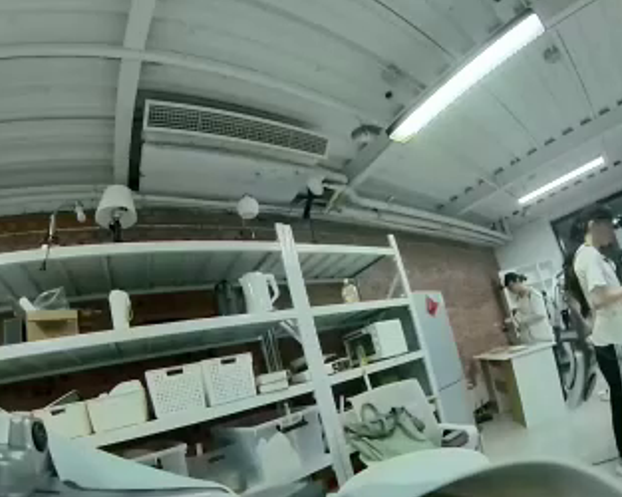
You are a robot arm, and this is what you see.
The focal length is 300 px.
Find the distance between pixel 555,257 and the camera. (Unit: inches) 158.0 inches
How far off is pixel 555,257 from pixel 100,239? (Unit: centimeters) 575.9 centimeters
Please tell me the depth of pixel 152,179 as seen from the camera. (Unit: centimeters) 201.9 centimeters
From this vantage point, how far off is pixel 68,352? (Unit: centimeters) 113.5 centimeters
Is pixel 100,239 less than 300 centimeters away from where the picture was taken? yes
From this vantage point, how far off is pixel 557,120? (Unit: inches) 102.3 inches
